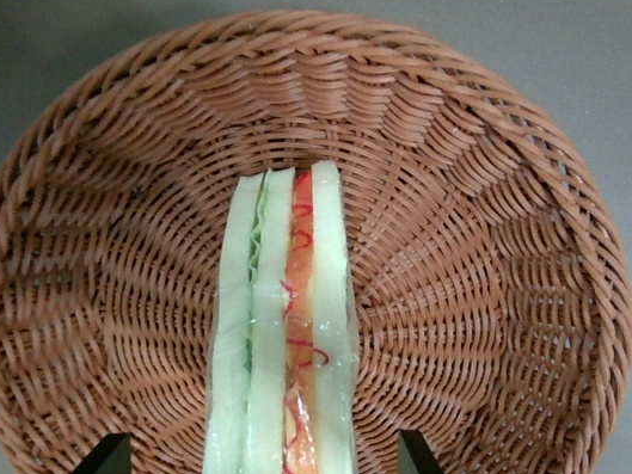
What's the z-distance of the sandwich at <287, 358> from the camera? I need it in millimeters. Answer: The depth is 160 mm.
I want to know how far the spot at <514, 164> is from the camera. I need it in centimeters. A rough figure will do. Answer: Somewhere near 19 cm.
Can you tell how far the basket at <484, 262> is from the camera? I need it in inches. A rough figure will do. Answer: Depth: 9 in.
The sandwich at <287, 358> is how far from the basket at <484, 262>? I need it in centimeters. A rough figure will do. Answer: About 12 cm.
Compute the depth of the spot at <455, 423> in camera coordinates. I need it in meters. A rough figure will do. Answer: Roughly 0.25 m.
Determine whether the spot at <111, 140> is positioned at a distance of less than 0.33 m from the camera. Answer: Yes
